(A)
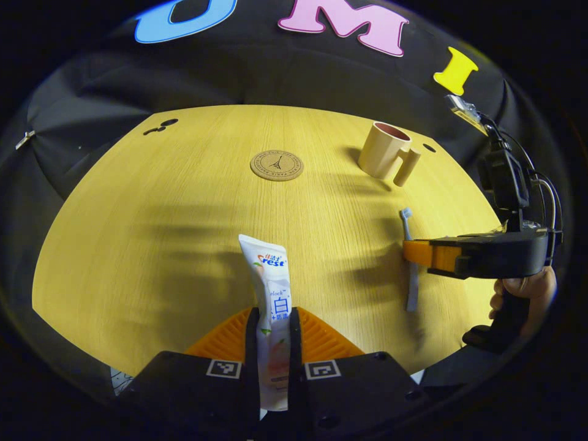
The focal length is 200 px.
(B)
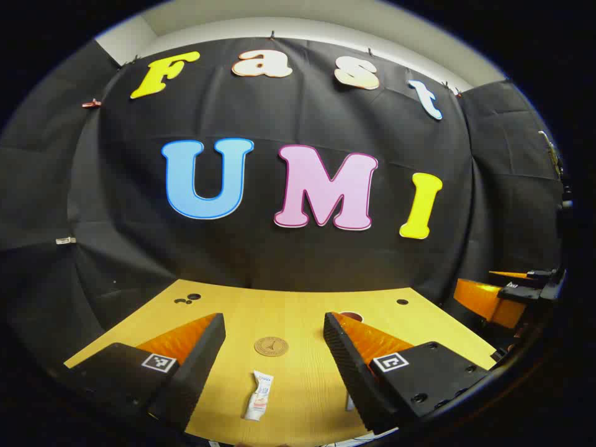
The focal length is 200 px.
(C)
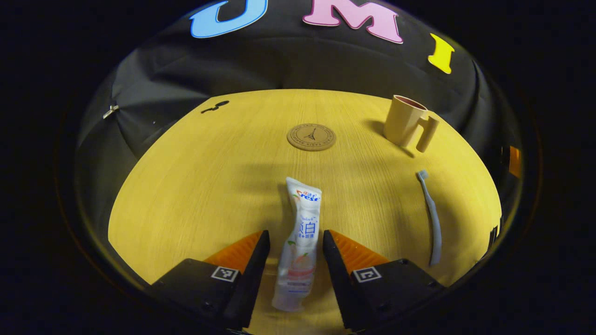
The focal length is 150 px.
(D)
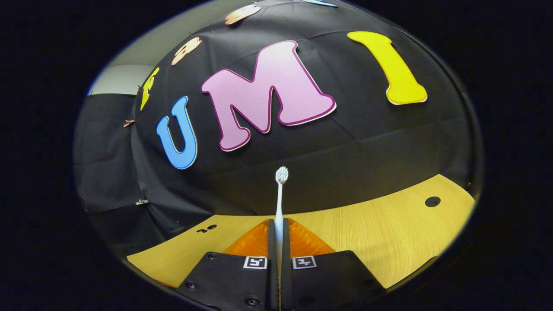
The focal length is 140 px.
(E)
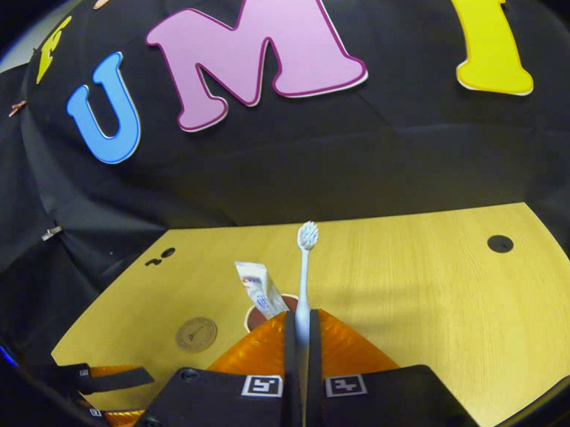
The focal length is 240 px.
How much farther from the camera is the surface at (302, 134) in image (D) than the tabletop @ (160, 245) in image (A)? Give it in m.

0.14 meters

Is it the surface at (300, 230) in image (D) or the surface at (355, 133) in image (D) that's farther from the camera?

the surface at (355, 133) in image (D)

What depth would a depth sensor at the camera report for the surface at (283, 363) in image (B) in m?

0.35 meters

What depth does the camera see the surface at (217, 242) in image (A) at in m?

0.21 meters

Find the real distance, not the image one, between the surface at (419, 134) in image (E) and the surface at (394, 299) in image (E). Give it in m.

0.30 meters

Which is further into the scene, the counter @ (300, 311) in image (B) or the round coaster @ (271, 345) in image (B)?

the counter

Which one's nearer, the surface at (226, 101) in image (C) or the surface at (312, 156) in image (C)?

the surface at (312, 156) in image (C)

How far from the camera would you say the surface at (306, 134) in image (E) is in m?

0.39 meters

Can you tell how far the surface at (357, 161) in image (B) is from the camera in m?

0.65 meters

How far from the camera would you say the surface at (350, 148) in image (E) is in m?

0.38 meters

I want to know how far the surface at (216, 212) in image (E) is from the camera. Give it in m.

0.61 meters

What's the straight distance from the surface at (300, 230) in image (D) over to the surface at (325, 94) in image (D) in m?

0.32 meters

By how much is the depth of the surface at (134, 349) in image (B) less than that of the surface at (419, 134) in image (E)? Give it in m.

0.27 meters

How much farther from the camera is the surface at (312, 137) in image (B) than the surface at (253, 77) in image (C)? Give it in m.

0.18 meters

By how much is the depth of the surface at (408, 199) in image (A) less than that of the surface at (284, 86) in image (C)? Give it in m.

0.18 meters

